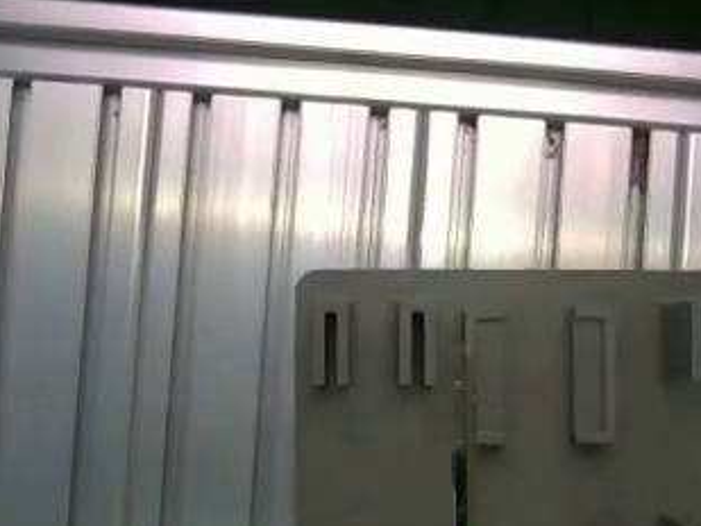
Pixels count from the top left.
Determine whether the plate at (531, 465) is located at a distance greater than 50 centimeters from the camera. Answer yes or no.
no

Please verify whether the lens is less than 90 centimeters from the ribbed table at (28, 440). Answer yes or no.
yes

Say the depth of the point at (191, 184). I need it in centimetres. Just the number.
41

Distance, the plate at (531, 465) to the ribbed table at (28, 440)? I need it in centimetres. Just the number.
22

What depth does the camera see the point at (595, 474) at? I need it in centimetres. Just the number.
38

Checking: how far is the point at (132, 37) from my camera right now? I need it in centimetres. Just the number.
41

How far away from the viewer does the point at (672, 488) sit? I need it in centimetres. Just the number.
38

